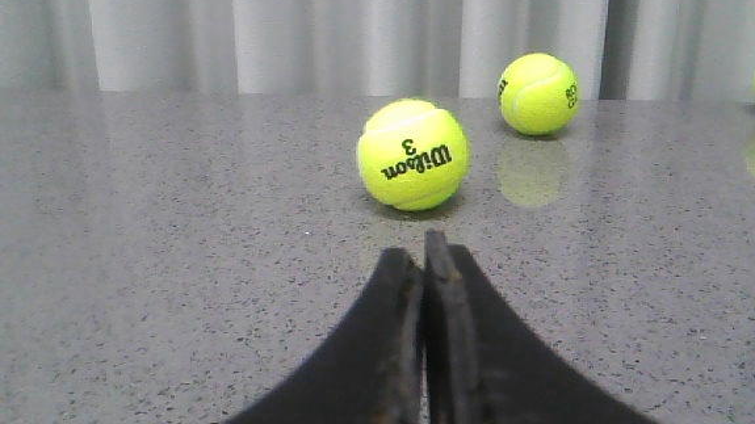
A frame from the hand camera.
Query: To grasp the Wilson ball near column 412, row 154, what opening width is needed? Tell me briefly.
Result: Something like 2.6 inches.
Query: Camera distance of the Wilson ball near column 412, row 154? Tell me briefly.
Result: 14.3 inches, roughly.
